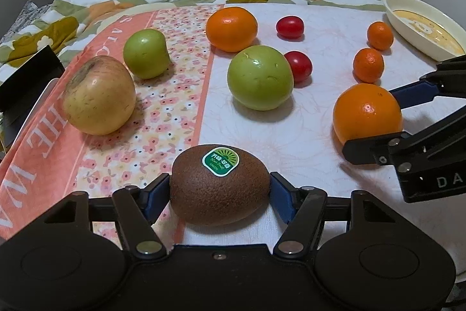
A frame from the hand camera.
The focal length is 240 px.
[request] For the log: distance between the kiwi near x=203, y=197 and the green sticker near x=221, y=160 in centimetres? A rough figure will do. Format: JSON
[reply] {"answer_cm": 2}
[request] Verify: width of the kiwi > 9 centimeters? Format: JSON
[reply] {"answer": false}
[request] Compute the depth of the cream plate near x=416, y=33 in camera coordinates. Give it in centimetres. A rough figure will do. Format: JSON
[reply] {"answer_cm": 22}
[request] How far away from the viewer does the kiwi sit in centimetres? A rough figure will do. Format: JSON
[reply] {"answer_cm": 12}
